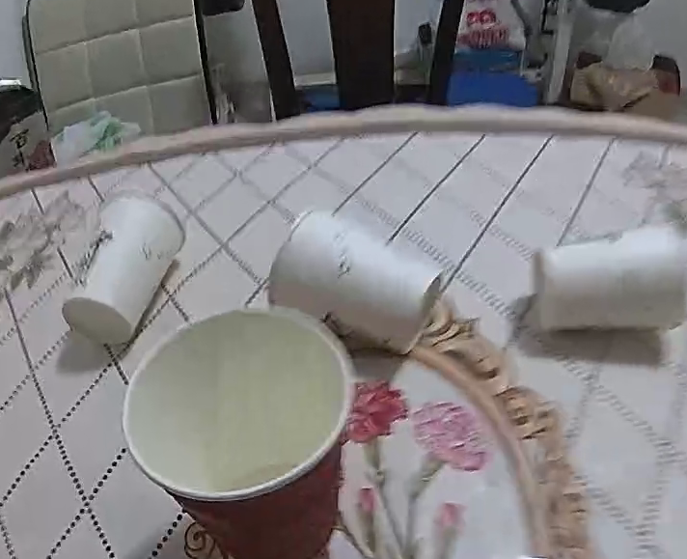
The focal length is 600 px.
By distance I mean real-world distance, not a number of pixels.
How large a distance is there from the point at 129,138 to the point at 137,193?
2.559ft

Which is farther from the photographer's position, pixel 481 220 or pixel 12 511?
pixel 481 220

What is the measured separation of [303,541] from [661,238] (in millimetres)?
279

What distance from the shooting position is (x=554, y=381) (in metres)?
0.35

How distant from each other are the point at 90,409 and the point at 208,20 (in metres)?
1.96

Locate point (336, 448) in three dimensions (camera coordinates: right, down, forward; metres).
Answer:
(-0.003, 0.059, 0.204)

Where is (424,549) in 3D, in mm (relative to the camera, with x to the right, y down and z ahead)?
(39, 134, 271)

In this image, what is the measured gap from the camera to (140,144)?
2.031 ft

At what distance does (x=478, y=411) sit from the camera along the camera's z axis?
13.11 inches

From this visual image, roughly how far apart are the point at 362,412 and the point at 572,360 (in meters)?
0.14

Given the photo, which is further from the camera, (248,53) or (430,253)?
(248,53)

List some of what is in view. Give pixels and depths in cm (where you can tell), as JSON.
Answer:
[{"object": "red paper cup", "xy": [267, 451]}, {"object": "dark chair", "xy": [365, 4], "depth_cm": 110.6}]

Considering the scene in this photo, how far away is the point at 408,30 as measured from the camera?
7.137 ft

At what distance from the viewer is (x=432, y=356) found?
367mm

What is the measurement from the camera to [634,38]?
182.5 centimetres

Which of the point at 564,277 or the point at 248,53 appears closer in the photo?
the point at 564,277

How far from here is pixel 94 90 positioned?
1.27 m

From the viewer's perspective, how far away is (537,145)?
1.859ft
